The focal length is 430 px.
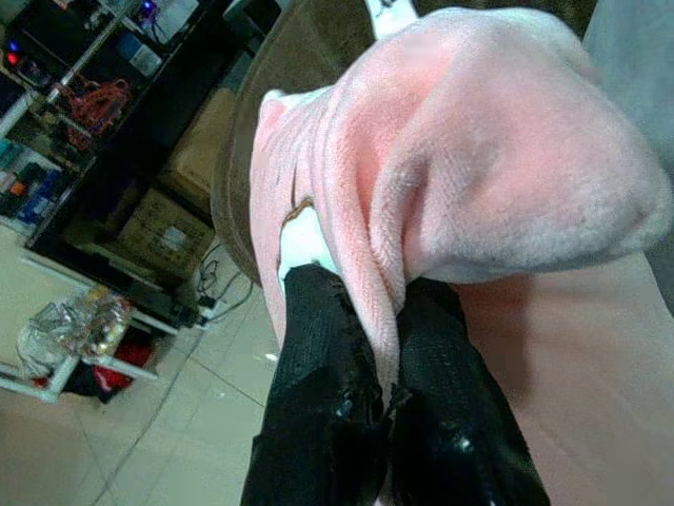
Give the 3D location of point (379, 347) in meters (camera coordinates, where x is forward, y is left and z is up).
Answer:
(0.066, -0.006, -0.015)

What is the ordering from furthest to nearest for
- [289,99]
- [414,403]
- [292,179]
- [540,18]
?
1. [289,99]
2. [292,179]
3. [540,18]
4. [414,403]

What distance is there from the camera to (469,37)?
7.0 centimetres

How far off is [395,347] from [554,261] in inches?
1.11

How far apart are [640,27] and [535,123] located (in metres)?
0.163

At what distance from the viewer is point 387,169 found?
67mm

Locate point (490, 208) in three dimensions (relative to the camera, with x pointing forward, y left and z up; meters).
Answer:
(0.064, -0.023, 0.006)

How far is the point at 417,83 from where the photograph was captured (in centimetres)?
7.0

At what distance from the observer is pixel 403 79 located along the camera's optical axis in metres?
0.071

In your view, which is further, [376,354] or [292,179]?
[292,179]

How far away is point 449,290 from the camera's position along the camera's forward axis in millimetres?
78

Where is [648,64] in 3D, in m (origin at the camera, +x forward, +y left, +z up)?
(0.175, -0.127, 0.076)

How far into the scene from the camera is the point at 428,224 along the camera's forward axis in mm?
67

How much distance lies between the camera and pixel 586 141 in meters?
0.062

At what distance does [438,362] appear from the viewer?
0.063 meters

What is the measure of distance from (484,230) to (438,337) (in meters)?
0.018

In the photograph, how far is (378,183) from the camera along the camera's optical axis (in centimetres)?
6.7

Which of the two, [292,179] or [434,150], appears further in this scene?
[292,179]

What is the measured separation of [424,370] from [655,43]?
7.22 inches

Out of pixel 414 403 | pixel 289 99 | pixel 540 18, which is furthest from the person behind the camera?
pixel 289 99
